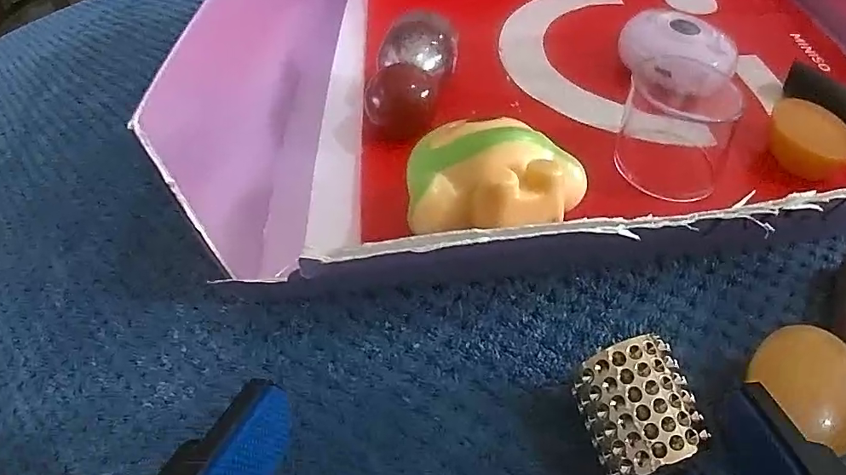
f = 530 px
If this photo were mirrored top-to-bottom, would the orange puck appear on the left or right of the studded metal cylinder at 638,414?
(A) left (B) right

B

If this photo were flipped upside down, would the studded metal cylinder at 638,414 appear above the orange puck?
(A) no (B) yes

B

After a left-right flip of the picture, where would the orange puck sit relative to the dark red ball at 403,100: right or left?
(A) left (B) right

A

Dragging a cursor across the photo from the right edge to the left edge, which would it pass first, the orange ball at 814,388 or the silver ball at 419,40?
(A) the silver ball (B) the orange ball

B

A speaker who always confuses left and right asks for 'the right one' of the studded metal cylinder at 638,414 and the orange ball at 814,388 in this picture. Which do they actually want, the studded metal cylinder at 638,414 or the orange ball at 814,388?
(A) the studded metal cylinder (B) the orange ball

A

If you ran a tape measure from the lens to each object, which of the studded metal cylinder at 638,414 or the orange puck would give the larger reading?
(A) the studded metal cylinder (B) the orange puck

B

